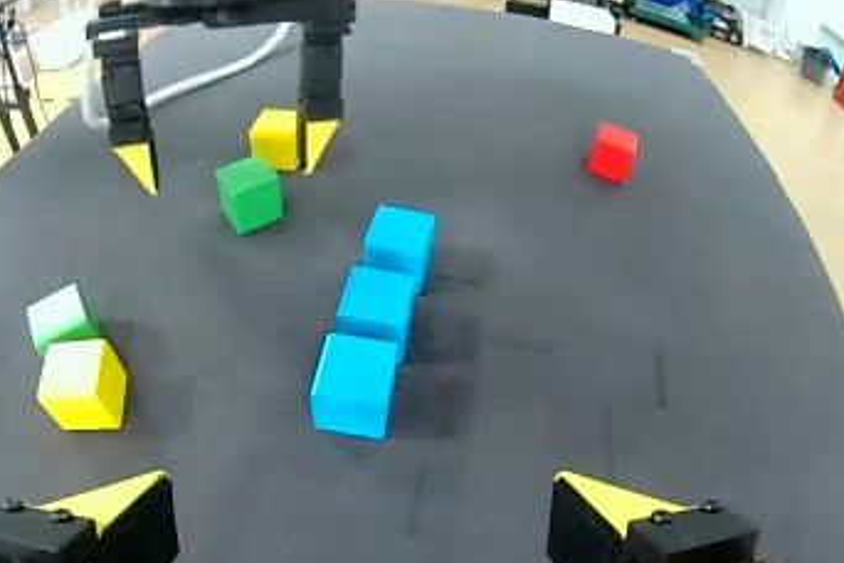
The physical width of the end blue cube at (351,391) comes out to 1.2 inches.
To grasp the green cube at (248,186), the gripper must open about 1.4 inches.
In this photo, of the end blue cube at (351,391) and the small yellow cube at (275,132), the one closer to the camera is the end blue cube.
